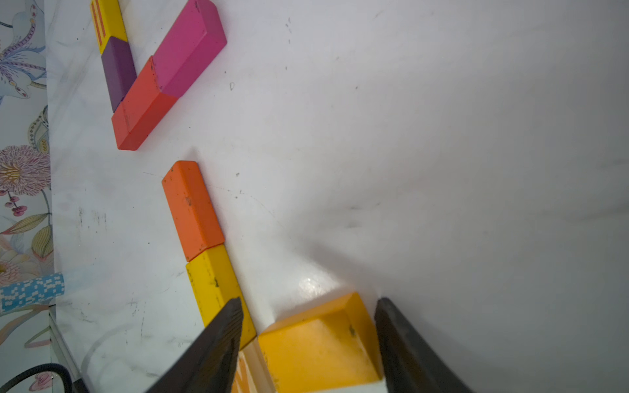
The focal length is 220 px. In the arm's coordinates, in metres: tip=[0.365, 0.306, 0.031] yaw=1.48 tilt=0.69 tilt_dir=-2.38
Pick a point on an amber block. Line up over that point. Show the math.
Amber block: pixel (319, 344)
Spot straight below the gripper: (316, 306)
Gap right in the picture ≈ 0.004 m
Gap up in the picture ≈ -0.013 m
Picture right, in the arm's axes = (cos(yaw), sin(yaw)) = (cos(1.48), sin(1.48)) = (0.091, 0.996)
Picture up, in the arm's axes = (-sin(yaw), cos(yaw)) = (-0.996, 0.091)
Move = gap right × picture right + gap up × picture up = 0.004 × (0.091, 0.996) + (-0.013) × (-0.996, 0.091) = (0.013, 0.003) m
New position = tip + move = (0.365, 0.306) + (0.013, 0.003) = (0.378, 0.309) m
Length of the move = √(0.013² + 0.003²) = 0.013 m
Already lined up (within 0.02 m)? 0.013 < 0.02, so yes
